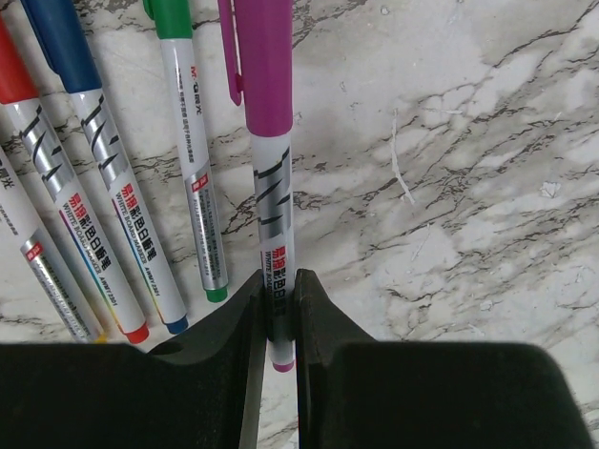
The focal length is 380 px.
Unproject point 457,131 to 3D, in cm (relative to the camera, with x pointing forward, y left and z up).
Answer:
(15.8, -6.7, 3.9)

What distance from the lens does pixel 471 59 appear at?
0.147 meters

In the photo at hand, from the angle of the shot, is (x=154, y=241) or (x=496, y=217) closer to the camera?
(x=154, y=241)

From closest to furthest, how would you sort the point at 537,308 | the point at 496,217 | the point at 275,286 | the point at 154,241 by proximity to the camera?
the point at 275,286
the point at 154,241
the point at 496,217
the point at 537,308

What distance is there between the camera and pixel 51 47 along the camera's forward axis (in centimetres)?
11.1

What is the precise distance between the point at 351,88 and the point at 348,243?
66 mm

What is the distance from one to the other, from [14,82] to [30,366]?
114mm

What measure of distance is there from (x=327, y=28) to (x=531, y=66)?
0.088 metres

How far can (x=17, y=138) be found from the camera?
126 mm

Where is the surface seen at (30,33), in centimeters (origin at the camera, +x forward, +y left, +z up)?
(11.6, 8.3, 5.9)

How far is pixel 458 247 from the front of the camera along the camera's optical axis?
183 millimetres

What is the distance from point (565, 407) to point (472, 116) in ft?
0.486

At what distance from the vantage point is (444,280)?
0.189 m

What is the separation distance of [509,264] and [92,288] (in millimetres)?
200

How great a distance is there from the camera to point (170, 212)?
147mm

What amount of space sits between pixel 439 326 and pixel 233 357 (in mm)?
163

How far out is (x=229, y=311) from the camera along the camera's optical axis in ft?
0.324

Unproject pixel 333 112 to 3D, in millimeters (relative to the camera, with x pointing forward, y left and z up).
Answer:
(144, -13, 43)

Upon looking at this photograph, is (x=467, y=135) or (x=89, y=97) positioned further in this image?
(x=467, y=135)

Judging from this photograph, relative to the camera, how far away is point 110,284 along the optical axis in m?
0.143

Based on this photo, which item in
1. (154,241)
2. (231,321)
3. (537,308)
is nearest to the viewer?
(231,321)

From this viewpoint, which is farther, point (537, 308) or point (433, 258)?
point (537, 308)

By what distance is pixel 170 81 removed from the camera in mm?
122
